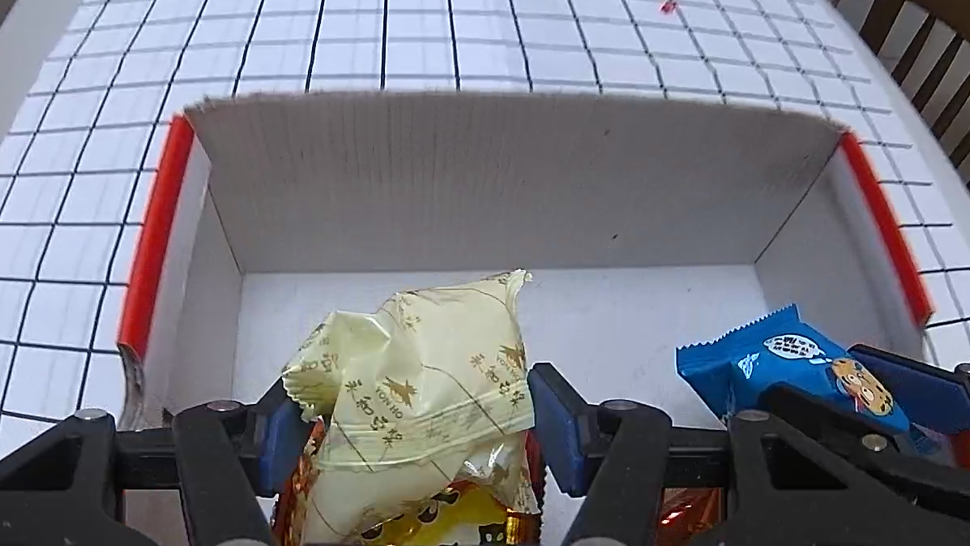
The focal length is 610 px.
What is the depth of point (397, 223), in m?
0.260
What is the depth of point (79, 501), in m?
0.065
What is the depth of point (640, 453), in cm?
8.3
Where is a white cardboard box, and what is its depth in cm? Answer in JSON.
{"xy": [660, 222], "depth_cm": 26.5}
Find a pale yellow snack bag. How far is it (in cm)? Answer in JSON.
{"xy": [420, 394], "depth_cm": 12.8}
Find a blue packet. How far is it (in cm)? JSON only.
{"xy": [732, 369], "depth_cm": 16.5}
